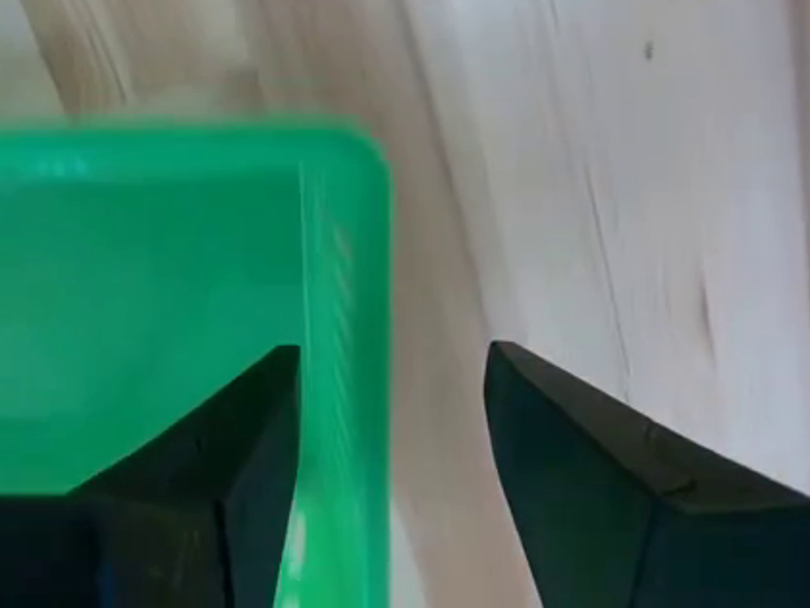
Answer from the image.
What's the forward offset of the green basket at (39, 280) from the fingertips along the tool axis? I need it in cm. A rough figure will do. approx. 4cm
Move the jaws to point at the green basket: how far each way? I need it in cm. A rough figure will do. left 8cm; up 0cm
